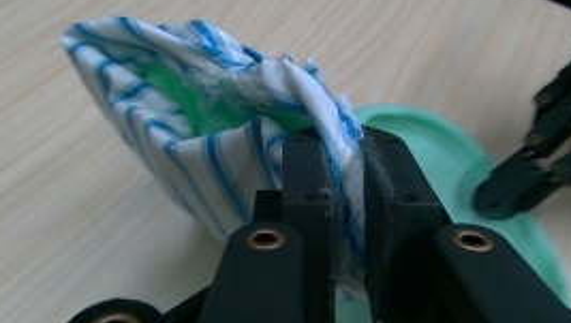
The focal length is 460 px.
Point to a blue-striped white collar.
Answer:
(199,110)

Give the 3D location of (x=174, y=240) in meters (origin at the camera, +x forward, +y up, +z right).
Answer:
(0.231, -0.039, -0.054)

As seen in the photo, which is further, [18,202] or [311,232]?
[18,202]

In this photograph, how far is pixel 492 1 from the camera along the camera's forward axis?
0.396 metres

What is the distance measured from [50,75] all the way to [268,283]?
10.85 inches

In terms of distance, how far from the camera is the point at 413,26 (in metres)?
0.360

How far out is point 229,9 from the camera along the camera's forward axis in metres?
0.346

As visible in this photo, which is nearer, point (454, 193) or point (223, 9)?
point (454, 193)

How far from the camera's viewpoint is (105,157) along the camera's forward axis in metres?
0.256

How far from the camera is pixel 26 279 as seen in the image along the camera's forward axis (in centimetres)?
21.3

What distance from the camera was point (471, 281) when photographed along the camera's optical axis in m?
0.061

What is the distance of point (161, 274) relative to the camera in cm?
22.1

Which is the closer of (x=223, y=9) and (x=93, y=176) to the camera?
(x=93, y=176)

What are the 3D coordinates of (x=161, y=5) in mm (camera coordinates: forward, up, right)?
(341, 117, -92)

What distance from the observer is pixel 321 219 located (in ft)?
0.253

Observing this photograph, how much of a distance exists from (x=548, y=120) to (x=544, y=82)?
12.5cm

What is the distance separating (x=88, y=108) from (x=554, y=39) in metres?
0.361

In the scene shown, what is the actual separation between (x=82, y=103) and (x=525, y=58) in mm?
321
